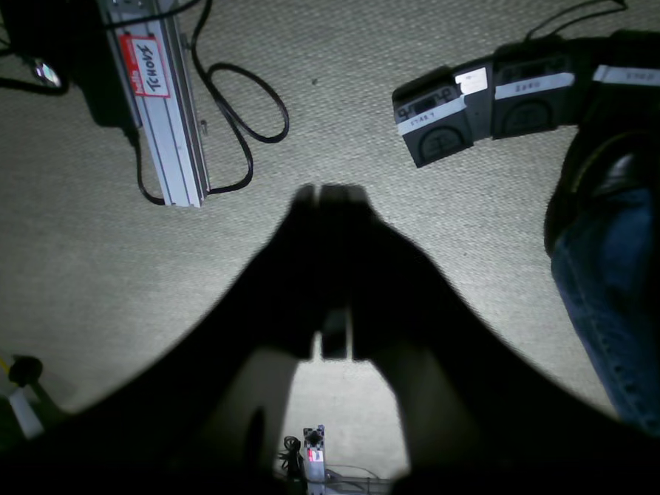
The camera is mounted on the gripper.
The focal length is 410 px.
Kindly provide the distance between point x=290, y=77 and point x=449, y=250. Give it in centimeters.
46.4 centimeters
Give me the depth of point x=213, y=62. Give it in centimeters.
64.1 centimeters
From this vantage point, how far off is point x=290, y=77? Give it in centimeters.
65.2 centimeters
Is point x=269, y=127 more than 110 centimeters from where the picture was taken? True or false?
false
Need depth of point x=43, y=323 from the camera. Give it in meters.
1.092 meters
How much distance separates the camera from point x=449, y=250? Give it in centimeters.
84.5 centimeters
